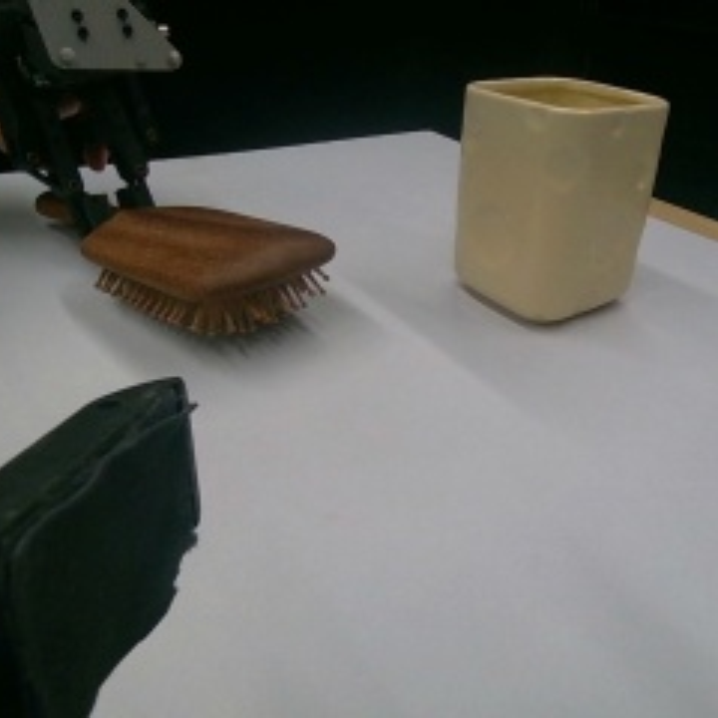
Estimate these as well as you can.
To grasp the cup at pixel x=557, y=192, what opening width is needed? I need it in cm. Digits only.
9.7
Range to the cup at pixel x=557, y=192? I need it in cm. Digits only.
30.0
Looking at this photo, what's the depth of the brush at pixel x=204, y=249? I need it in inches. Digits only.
11.6
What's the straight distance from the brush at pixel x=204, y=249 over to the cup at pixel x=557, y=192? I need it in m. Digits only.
0.164
